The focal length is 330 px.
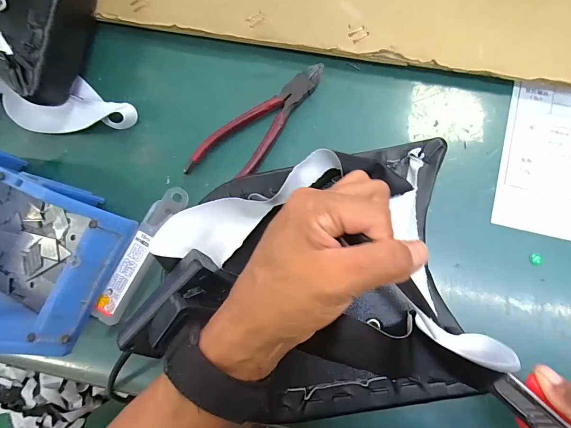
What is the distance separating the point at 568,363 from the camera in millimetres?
242

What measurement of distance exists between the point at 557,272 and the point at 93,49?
469 millimetres

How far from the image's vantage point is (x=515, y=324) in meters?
0.251

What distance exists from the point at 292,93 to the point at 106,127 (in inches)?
7.12

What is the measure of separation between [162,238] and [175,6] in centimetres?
22.9

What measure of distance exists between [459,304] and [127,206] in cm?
29.9

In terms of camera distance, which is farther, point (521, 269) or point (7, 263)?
point (7, 263)

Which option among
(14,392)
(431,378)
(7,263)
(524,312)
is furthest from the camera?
(14,392)

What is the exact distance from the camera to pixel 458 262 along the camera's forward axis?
0.872 feet

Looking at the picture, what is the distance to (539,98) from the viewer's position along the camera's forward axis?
0.277 m

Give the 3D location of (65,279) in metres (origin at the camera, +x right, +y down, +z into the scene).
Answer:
(-0.167, 0.050, 0.256)

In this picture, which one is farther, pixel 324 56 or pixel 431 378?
pixel 324 56

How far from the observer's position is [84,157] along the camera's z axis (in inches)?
12.55

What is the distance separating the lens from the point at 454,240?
270 mm

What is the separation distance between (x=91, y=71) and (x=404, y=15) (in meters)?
0.304

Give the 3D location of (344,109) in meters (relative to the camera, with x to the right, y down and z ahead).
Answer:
(0.056, -0.098, 0.303)

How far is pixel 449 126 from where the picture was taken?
28.3 centimetres

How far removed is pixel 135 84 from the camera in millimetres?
323

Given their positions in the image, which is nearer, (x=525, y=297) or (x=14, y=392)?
(x=525, y=297)

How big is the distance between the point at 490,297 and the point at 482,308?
11 mm

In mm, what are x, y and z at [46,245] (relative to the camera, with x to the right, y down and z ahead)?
(-210, 28, 298)

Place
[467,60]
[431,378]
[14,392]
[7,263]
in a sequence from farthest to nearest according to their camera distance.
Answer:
1. [14,392]
2. [7,263]
3. [467,60]
4. [431,378]

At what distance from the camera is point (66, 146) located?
0.322 meters
